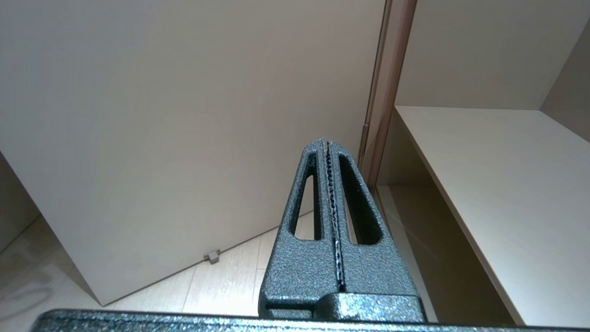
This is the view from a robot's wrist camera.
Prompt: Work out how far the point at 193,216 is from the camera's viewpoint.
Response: 0.881 meters

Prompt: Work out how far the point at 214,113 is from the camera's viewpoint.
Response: 0.742 meters

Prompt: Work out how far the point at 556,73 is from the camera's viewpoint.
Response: 0.829 meters

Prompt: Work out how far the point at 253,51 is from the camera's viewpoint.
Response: 0.708 meters

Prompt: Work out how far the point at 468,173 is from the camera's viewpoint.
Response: 0.678 meters

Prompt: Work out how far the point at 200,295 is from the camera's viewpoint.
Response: 0.879 meters

